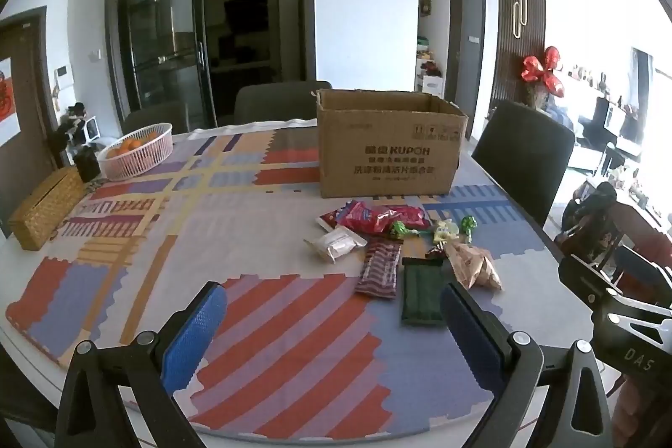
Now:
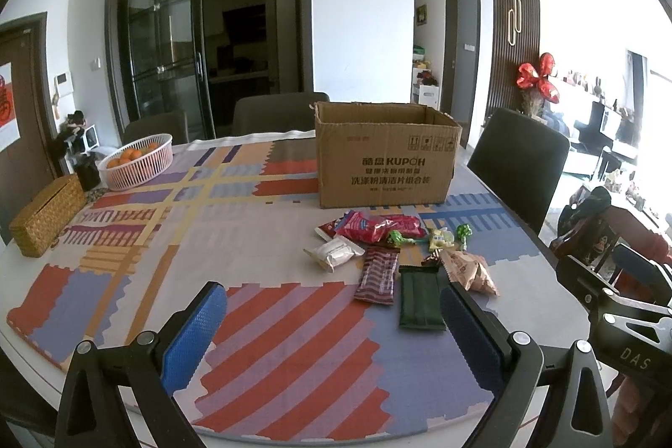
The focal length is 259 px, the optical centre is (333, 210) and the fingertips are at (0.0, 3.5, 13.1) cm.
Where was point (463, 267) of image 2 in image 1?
[468, 261]
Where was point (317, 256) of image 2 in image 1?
[318, 247]
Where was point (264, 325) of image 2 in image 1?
[263, 318]
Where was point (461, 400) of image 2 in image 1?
[464, 399]
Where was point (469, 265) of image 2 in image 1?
[475, 259]
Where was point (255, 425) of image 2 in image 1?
[253, 422]
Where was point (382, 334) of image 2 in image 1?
[384, 329]
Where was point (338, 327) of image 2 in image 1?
[338, 321]
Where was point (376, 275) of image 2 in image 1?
[378, 267]
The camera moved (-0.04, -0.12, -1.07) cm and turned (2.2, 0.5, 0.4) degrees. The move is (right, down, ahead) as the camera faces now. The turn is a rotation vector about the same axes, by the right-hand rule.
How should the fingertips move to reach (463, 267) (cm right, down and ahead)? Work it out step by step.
Match in image 1: (468, 261)
Lens distortion: too large to triangulate
Depth by eye ≈ 27.5 cm
Right of the camera ≈ 15.5 cm
Down from the camera ≈ 6.8 cm
From the fingertips = (right, down, depth) - fingertips = (15.5, 6.8, 27.5) - (0.0, 3.5, 13.1) = (15.5, 3.3, 14.4) cm
Would closing now pinch that exact spot? no
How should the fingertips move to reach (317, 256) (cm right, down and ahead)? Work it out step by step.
Match in image 1: (318, 247)
Lens distortion: small
Without the rotation = (318, 247) rotated by (-2.2, -0.5, -0.4) degrees = (316, 257)
Parallax in x = 316 - 317 = -1 px, too small to triangulate
Depth by eye ≈ 31.6 cm
Right of the camera = (x - centre x) · depth / focal length = (317 - 333) · 31.6 / 259 = -2.0 cm
Down from the camera = (y - centre y) · depth / focal length = (256 - 210) · 31.6 / 259 = 5.6 cm
From the fingertips = (right, down, depth) - fingertips = (-2.0, 5.6, 31.6) - (0.0, 3.5, 13.1) = (-2.0, 2.1, 18.5) cm
Would closing now pinch that exact spot? no
